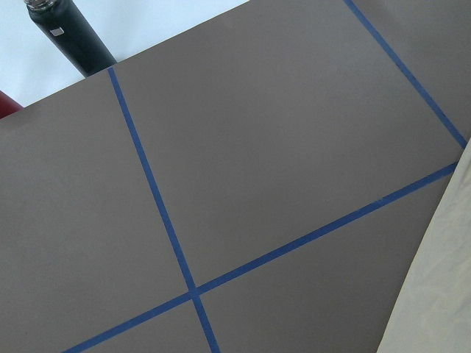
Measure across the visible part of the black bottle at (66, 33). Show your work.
Real span ≈ 6.6 cm
Edges: (54, 43), (85, 19)
Apparent span = √((85 − 54)² + (43 − 19)²) = 39 px
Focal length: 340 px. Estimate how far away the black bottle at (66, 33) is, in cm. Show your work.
Distance from the camera = focal length × real span ÷ apparent span = 340 × 6.6 ÷ 39 = 57.5 cm
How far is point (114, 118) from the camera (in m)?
0.546
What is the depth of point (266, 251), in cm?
44.2
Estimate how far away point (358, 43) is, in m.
0.524
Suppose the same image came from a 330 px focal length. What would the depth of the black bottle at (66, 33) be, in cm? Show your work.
Distance from the camera = focal length × real span ÷ apparent span = 330 × 6.6 ÷ 39 = 55.8 cm
